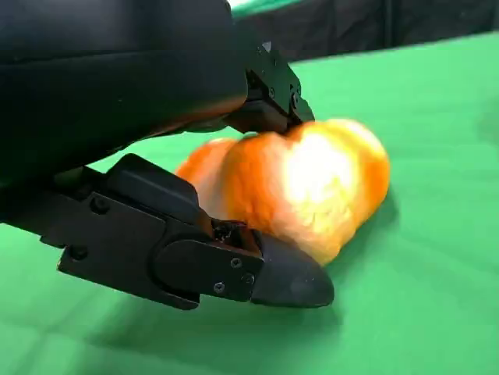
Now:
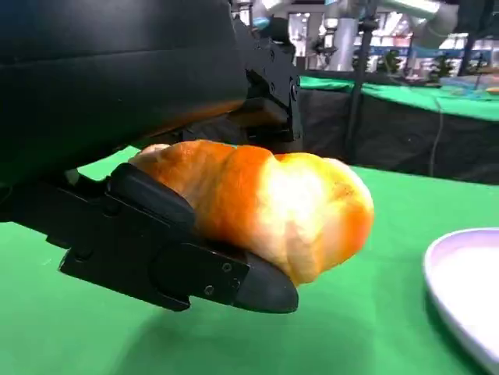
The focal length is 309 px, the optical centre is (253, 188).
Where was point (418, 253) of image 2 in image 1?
out of view
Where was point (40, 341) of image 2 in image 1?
hidden
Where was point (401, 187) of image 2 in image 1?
[474, 46]
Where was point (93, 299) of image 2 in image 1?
hidden
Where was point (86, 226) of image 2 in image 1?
on the gripper
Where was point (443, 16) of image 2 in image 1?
out of view
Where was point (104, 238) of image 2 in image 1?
on the gripper
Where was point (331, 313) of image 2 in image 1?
[436, 160]
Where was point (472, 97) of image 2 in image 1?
out of view
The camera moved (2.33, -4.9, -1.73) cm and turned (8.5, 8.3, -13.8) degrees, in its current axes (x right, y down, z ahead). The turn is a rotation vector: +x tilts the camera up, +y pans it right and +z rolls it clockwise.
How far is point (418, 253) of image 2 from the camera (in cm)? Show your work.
In image 1: out of view, so can't triangulate
Depth by eye ≈ 26.8 cm
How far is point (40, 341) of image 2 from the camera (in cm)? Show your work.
In image 1: hidden, so can't triangulate
Depth by eye ≈ 16.7 cm
